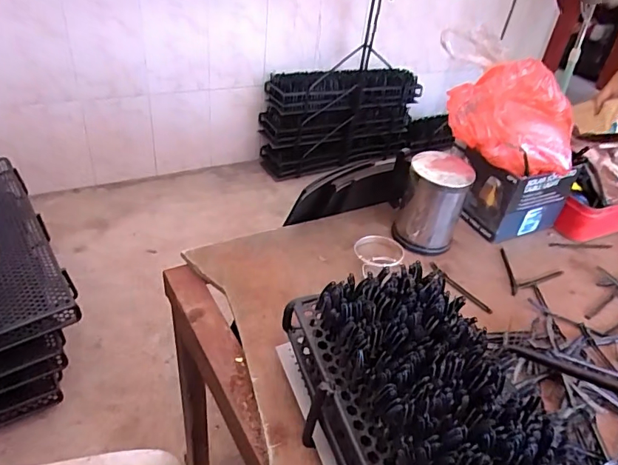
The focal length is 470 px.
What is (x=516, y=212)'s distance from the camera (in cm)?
64.7

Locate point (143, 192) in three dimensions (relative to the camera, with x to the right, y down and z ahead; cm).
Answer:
(-53.2, -12.7, 152.6)

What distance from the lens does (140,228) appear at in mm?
1420

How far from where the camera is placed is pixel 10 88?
4.155 feet

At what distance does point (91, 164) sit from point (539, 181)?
130.5 cm

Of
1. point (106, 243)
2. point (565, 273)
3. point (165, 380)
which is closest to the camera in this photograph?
point (565, 273)

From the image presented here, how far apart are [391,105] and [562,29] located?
42.38 inches

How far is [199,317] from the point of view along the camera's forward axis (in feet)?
1.689

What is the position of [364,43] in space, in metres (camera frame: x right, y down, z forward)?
(0.186, -0.636, 1.587)

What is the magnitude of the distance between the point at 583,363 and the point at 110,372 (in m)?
0.933

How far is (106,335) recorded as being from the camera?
1.119 metres

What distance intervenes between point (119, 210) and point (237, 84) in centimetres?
55.7

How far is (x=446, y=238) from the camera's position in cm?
62.1

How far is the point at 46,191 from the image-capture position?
4.754 ft

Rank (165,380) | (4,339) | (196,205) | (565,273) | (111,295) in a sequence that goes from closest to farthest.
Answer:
(565,273)
(4,339)
(165,380)
(111,295)
(196,205)

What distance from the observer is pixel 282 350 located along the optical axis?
0.456 metres

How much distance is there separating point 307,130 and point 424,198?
113.6 centimetres

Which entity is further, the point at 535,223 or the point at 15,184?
the point at 15,184

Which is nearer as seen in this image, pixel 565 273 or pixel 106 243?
pixel 565 273

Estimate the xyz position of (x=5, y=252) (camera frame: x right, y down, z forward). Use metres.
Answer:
(-0.615, 0.040, 0.969)

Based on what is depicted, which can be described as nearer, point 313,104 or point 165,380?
point 165,380

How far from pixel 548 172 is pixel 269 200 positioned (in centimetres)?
116.5

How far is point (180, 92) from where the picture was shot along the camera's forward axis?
1.504 meters
